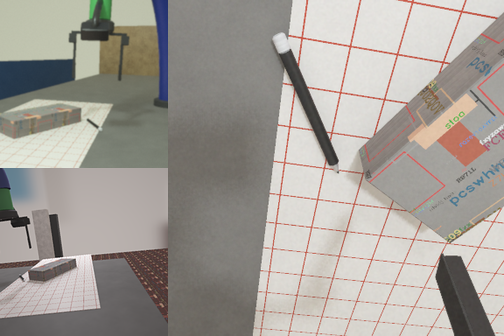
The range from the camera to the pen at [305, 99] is 7.6 inches.
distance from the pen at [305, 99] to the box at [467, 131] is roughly 3.4 inches
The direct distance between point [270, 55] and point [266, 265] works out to 6.5 inches.
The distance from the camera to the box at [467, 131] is 7.0 inches.
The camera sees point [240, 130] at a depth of 8.2 inches.
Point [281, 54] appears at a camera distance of 7.0 inches.
